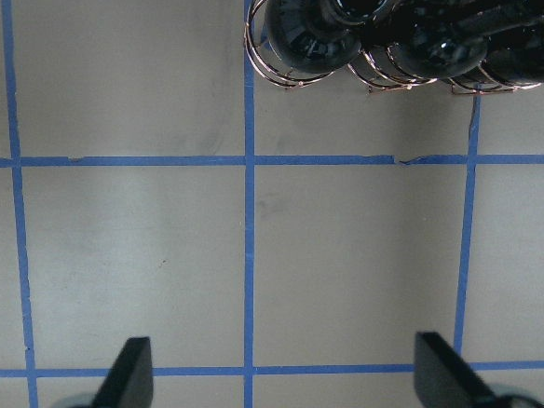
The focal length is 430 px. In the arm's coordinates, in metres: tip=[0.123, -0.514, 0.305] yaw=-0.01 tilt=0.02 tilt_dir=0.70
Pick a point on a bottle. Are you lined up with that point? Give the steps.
Bottle: pixel (298, 30)
Where the gripper would land: (256, 215)
Gap right in the image ≈ 0.024 m
Gap up in the image ≈ 0.146 m
Image right, in the arm's axes = (cos(yaw), sin(yaw)) = (cos(-0.01), sin(-0.01)) = (1.000, -0.010)
Image up, in the arm's axes = (-sin(yaw), cos(yaw)) = (0.010, 1.000)
Move = gap right · image right + gap up · image up = 0.024 · (1.000, -0.010) + 0.146 · (0.010, 1.000) = (0.025, 0.146) m
Goal = tip + move = (0.123, -0.514) + (0.025, 0.146) = (0.148, -0.368) m
Length of the move = √(0.025² + 0.146²) = 0.148 m
Lined up (within 0.02 m)? 0.148 ≥ 0.02, so no
